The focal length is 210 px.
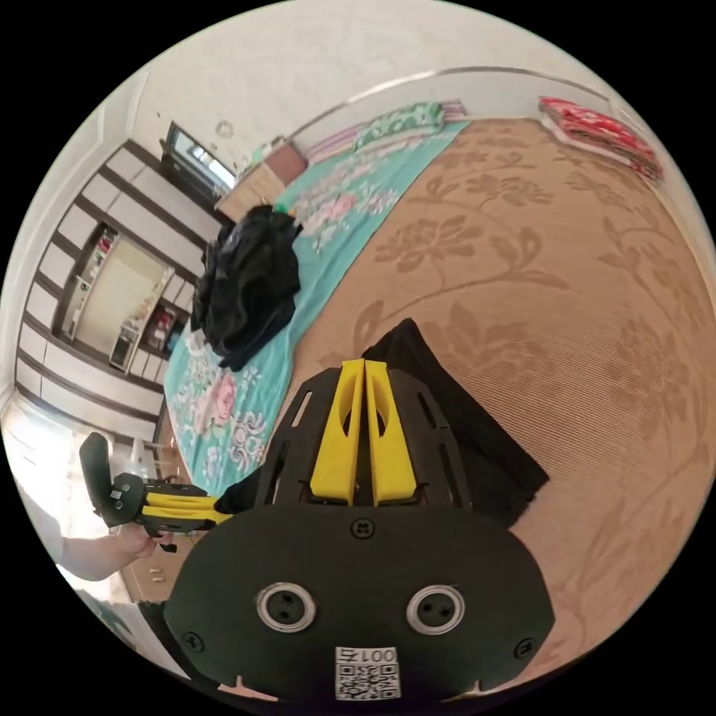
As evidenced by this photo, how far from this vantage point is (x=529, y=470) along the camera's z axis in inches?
5.51

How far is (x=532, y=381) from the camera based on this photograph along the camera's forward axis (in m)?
0.175

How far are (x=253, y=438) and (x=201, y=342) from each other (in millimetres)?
508

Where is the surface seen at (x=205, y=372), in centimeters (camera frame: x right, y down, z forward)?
(-47.2, 2.0, 54.1)

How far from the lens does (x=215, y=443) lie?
0.381 metres

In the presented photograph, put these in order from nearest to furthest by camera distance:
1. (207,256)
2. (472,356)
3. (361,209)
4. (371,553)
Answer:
(371,553)
(472,356)
(361,209)
(207,256)

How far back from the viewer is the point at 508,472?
151mm

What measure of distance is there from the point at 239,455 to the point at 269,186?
181.5 centimetres

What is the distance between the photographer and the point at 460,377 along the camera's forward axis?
0.216 m

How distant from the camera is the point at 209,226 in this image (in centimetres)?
205.0

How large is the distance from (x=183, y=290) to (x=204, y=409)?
2889 mm

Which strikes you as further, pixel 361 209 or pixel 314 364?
pixel 361 209

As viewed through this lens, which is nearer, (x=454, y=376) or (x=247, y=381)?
(x=454, y=376)

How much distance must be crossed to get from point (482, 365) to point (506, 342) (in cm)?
4.1

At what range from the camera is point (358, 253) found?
39.2cm

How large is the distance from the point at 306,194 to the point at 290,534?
1.170 meters

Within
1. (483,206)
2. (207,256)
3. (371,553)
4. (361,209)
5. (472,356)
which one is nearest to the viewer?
(371,553)

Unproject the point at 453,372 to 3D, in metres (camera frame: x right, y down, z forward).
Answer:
(0.107, 0.008, 0.223)

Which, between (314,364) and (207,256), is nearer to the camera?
(314,364)

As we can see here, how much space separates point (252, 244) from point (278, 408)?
0.544 meters

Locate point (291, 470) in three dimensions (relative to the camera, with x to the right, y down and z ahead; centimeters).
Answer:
(-2.3, 3.5, 6.3)

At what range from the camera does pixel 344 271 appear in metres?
0.387

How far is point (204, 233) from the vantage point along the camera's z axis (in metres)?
2.046
